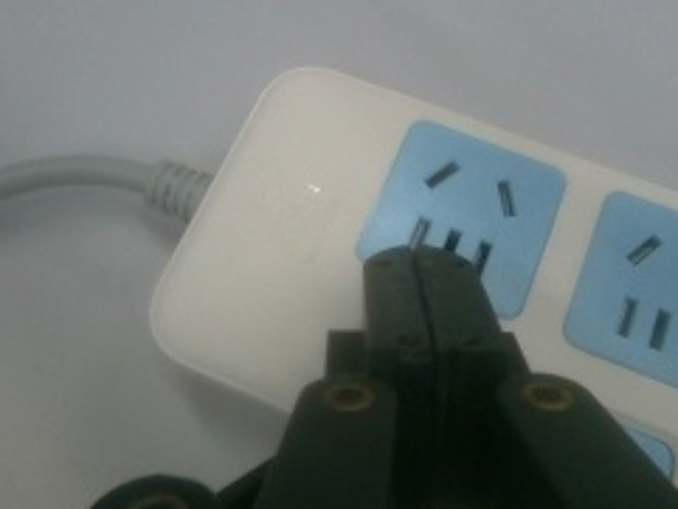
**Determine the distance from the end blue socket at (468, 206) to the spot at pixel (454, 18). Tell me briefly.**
Somewhere around 7.6cm.

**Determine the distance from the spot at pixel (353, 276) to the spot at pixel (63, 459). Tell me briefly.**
Somewhere around 7.9cm.

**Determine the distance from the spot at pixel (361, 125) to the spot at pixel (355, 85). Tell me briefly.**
Somewhere around 1.0cm.

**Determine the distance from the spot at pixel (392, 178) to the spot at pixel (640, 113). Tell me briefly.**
Somewhere around 8.1cm.

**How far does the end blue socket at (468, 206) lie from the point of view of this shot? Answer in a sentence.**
It's about 12.2cm away.

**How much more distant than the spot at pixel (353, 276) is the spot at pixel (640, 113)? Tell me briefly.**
4.1cm farther.

